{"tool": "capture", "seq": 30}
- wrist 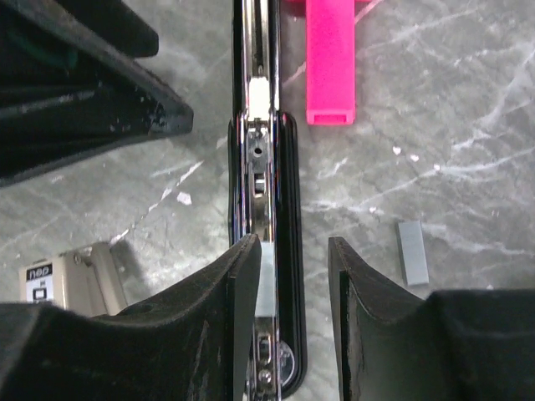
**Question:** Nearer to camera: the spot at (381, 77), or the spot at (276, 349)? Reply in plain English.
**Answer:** The spot at (276, 349) is closer.

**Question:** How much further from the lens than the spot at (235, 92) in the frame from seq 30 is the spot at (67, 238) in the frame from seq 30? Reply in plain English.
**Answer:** Just about 0.035 meters.

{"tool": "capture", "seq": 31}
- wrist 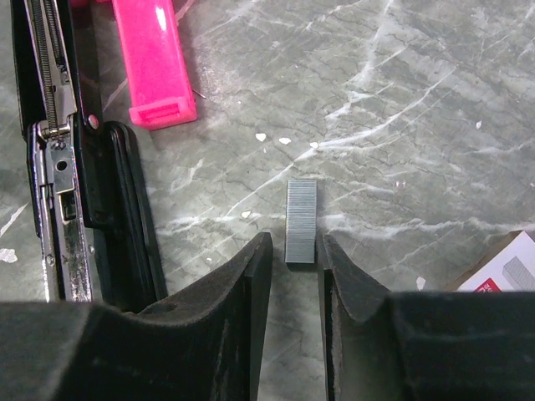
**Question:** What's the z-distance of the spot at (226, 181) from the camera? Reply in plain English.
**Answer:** 0.163 meters.

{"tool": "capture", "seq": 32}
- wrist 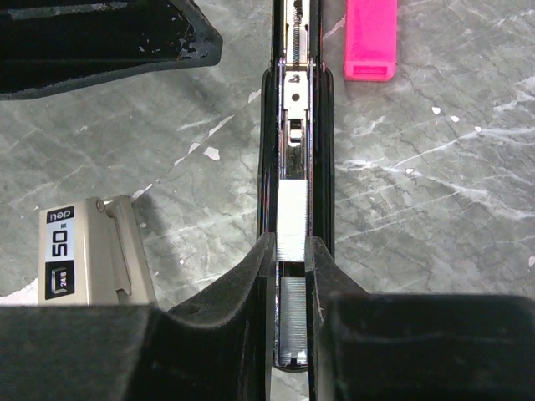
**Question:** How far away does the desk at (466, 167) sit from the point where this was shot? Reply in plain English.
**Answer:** About 0.180 meters.

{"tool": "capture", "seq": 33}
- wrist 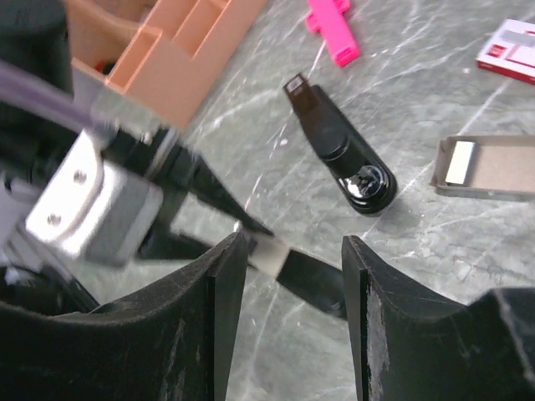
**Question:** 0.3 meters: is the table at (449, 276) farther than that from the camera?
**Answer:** No

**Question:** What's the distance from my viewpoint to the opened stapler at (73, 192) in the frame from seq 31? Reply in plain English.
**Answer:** It's about 0.141 meters away.

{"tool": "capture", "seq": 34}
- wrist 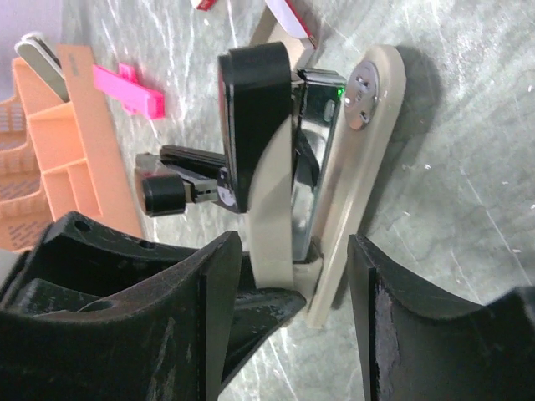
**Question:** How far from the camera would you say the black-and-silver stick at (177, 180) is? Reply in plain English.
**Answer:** I'd estimate 0.238 meters.

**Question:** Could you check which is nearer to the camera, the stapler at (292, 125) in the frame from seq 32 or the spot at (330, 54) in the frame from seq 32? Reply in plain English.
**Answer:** The stapler at (292, 125) in the frame from seq 32.

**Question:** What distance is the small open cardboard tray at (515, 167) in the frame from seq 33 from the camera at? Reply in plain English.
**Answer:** The depth is 0.224 meters.

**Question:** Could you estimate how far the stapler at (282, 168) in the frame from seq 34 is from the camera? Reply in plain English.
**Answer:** Around 0.147 meters.

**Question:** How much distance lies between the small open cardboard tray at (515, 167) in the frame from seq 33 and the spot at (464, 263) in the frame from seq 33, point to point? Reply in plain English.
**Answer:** 0.074 meters

